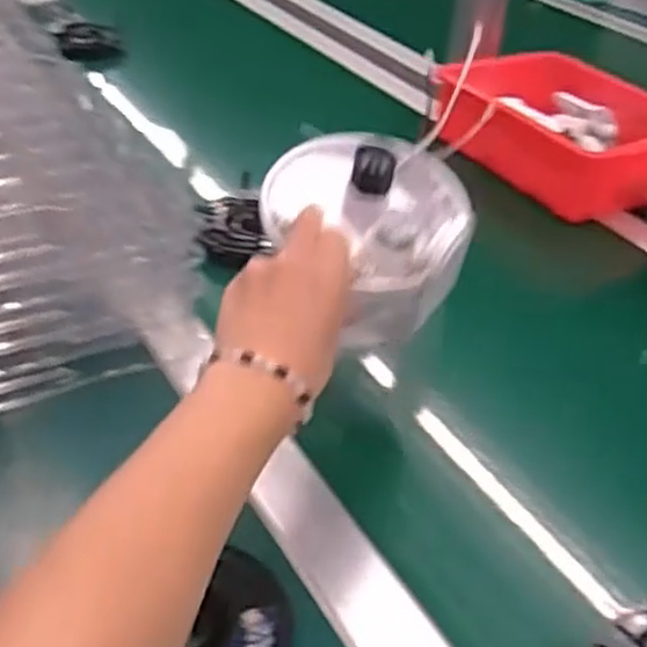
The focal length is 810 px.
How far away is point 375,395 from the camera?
0.553 m

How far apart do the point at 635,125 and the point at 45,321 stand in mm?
657

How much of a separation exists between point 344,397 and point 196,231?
150 millimetres

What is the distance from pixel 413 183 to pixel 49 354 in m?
0.254

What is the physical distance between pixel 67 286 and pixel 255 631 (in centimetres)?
26.0

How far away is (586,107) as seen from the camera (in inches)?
34.51

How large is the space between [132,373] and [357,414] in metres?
0.157

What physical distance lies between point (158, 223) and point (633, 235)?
44.5 cm

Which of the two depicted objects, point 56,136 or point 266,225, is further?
point 56,136

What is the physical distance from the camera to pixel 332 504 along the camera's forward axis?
0.464m

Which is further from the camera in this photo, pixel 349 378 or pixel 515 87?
pixel 515 87

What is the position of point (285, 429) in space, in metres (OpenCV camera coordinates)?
(-0.017, 0.048, 0.363)

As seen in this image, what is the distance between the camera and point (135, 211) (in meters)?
0.506

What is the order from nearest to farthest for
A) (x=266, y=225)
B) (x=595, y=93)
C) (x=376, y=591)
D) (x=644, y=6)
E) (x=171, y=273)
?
(x=376, y=591) < (x=266, y=225) < (x=171, y=273) < (x=595, y=93) < (x=644, y=6)

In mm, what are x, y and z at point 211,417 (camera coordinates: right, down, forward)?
(-45, 38, 321)

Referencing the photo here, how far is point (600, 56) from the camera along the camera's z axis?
5.013 feet

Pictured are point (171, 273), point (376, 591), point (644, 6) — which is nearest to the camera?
point (376, 591)

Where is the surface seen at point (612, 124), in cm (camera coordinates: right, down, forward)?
(30.4, -20.8, 86.1)

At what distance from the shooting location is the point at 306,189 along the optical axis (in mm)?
478

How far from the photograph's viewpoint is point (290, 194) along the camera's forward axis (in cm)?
47.6

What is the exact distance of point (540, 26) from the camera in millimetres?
1589

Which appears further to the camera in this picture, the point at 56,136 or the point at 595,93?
the point at 595,93

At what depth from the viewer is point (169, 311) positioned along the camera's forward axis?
0.549 m
